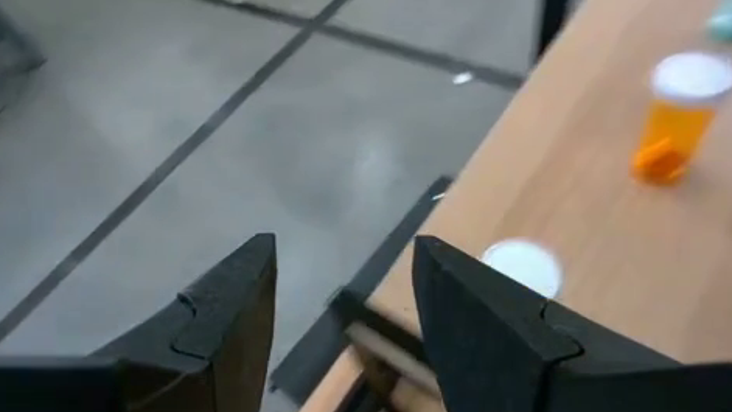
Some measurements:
Input: Verify: width of the yellow medicine bottle > 40mm? (yes/no)
Output: No.
Input: What size is the yellow medicine bottle along its longest edge? Answer in a sentence.
Output: The estimate for the length of the yellow medicine bottle is 66mm.
Input: Say the depth of the yellow medicine bottle. Answer in a sentence.
Output: The camera's distance to the yellow medicine bottle comes out to 199mm.
